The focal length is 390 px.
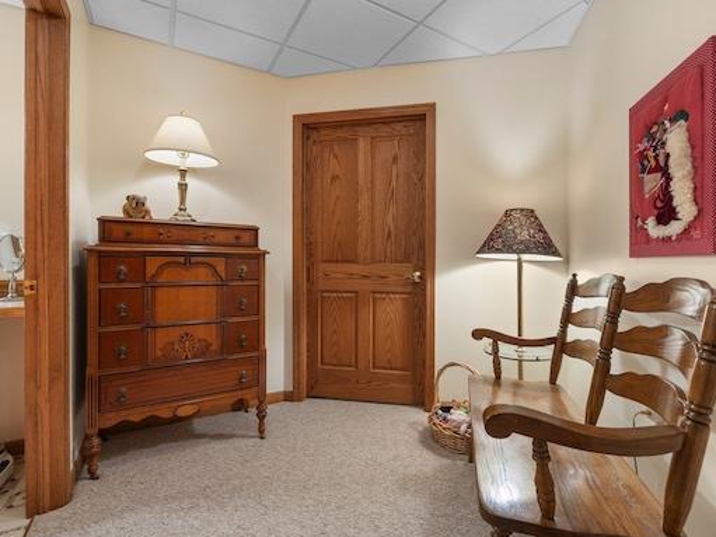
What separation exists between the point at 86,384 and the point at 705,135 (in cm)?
264

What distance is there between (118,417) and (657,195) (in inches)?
99.5

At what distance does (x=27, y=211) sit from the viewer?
1717 mm

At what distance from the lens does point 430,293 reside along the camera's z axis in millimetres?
2778

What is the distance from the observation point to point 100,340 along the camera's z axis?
6.36 feet

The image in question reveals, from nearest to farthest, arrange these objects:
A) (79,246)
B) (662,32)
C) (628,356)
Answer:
(662,32) → (628,356) → (79,246)

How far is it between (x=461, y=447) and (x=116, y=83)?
2982mm

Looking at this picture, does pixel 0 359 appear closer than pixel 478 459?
No

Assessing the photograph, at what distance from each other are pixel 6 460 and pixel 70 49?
200 centimetres

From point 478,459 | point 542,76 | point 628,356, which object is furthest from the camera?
point 542,76

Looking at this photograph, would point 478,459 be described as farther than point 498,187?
No

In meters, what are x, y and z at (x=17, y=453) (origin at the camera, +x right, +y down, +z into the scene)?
(-1.84, 1.01, 2.25)

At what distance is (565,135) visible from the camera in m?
2.55

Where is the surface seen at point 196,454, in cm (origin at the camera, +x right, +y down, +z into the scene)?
(-87, 102, 220)

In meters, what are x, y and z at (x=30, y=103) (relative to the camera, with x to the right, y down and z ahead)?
(-1.36, -0.69, 1.70)

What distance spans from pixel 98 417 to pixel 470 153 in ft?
8.74

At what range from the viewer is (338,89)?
2.96 m

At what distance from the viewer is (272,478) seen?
1.93 meters

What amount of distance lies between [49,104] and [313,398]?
7.78 ft

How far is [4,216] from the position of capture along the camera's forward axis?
2.21m

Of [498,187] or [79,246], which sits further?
[498,187]

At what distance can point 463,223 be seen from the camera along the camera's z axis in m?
2.74

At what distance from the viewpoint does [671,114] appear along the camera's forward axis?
1245mm
